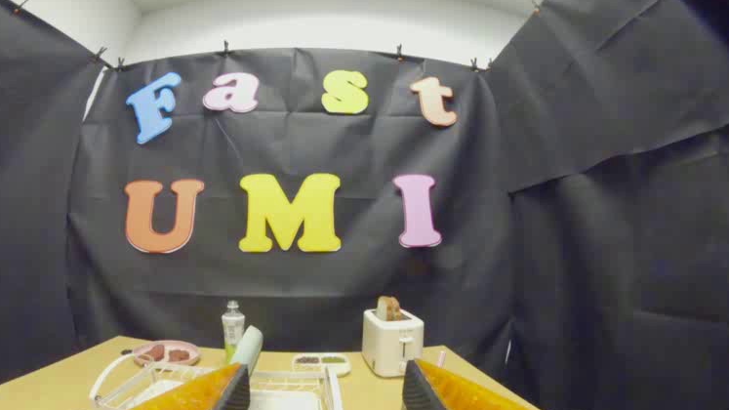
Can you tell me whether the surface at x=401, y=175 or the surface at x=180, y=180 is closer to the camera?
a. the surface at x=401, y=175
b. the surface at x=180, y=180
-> b
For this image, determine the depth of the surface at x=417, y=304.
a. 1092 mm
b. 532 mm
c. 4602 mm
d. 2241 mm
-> a
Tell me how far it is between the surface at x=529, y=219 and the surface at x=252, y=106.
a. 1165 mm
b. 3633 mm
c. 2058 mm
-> a
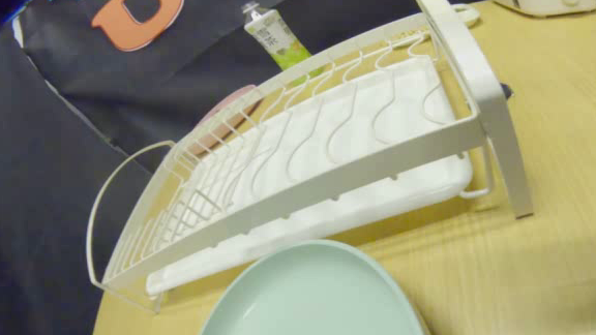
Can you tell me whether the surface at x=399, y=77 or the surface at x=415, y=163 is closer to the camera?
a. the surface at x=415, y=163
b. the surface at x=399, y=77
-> a
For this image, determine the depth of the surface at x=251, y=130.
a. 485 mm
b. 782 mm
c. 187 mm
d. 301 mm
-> a
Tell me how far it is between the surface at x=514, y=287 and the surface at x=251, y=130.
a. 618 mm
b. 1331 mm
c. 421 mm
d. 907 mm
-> c
